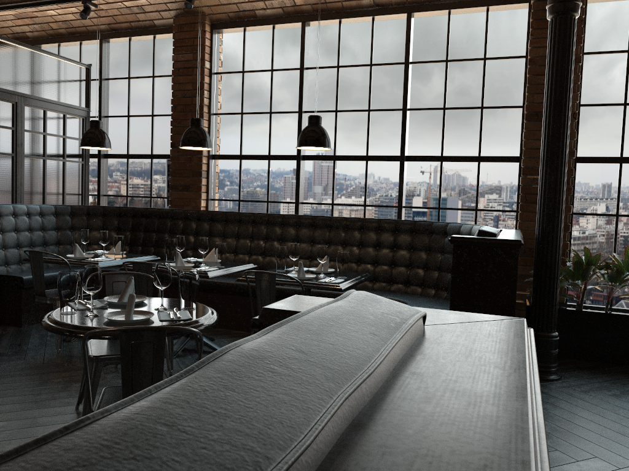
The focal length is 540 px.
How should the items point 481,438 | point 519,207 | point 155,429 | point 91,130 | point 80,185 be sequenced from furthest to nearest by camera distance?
1. point 80,185
2. point 519,207
3. point 91,130
4. point 481,438
5. point 155,429

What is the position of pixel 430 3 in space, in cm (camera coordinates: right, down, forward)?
(124, -248, 581)

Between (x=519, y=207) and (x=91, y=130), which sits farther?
(x=519, y=207)

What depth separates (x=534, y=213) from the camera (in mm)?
5399

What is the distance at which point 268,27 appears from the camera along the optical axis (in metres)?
6.54

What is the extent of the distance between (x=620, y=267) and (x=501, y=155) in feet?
5.18

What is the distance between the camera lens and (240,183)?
675 cm

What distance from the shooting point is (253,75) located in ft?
21.8

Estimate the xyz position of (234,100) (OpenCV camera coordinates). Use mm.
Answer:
(-985, -1677, 6745)

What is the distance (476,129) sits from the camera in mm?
5756

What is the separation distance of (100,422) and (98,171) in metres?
7.68

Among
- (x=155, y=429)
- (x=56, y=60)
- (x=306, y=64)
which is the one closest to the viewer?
(x=155, y=429)

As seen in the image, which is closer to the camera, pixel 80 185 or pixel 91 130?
pixel 91 130

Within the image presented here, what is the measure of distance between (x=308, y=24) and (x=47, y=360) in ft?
14.8

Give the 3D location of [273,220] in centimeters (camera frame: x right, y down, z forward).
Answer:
(-45, -17, 600)

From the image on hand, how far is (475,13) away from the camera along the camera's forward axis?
571cm

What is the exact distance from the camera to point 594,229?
5.40 meters

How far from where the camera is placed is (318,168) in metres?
6.40

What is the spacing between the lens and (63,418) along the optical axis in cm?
326

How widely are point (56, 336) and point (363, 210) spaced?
338 cm

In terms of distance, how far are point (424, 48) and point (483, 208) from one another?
72.8 inches

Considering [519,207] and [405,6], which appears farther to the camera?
[405,6]

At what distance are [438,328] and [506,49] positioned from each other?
17.9 ft
